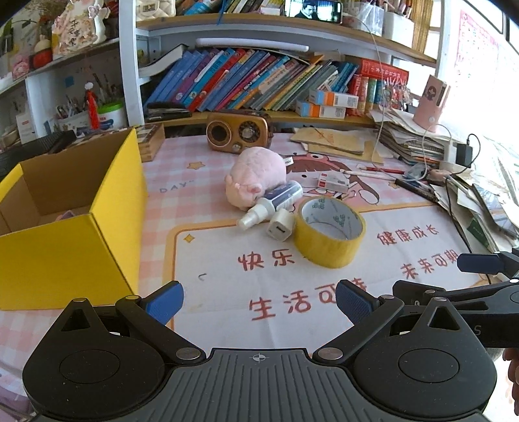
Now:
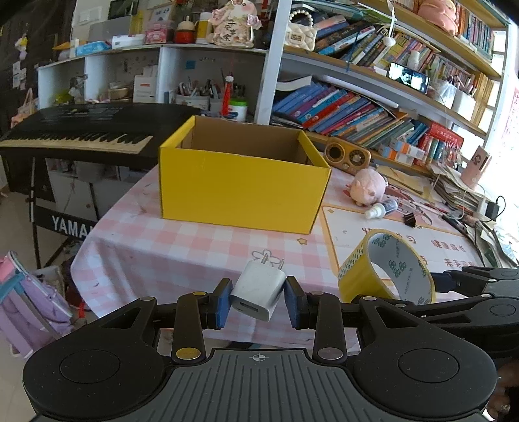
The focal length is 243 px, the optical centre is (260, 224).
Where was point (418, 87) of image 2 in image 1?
[329, 17]
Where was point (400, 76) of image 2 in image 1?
[300, 11]
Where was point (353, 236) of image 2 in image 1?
[216, 282]
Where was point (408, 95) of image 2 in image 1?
[319, 33]
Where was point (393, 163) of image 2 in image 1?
[318, 120]
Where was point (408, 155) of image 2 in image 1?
[336, 106]
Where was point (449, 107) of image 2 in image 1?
[379, 34]
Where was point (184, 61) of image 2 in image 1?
[62, 80]
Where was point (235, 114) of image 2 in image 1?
[110, 122]
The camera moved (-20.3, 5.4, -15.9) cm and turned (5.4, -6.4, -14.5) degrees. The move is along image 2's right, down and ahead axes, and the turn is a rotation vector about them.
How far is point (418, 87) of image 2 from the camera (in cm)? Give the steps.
In image 1: (329, 17)
Lens distortion: too large to triangulate
Depth ≈ 61.6 cm
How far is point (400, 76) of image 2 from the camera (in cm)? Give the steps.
In image 1: (300, 11)
Lens distortion: too large to triangulate
Depth ≈ 63.2 cm
